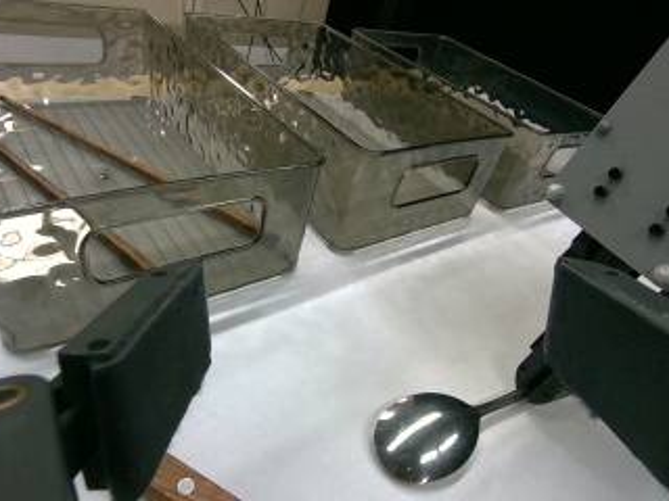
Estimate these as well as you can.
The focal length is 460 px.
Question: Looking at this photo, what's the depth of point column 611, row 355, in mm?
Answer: 78mm

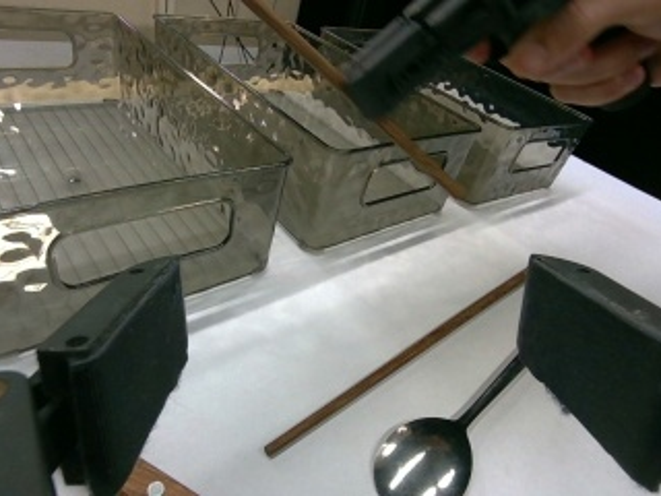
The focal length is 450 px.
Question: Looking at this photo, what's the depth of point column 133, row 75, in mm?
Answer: 365mm

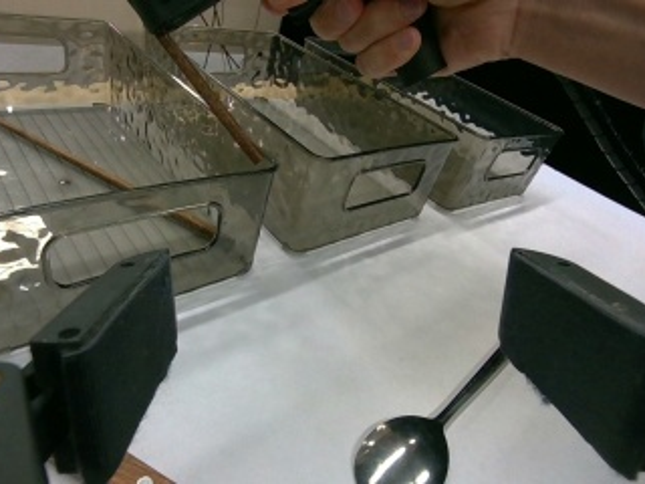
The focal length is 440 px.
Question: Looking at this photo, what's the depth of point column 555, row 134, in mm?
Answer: 449mm

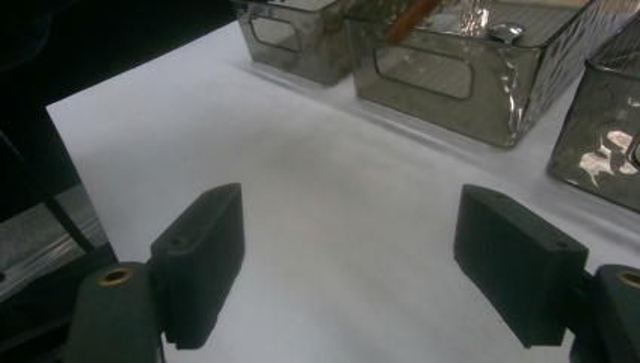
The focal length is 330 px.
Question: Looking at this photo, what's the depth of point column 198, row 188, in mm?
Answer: 270mm

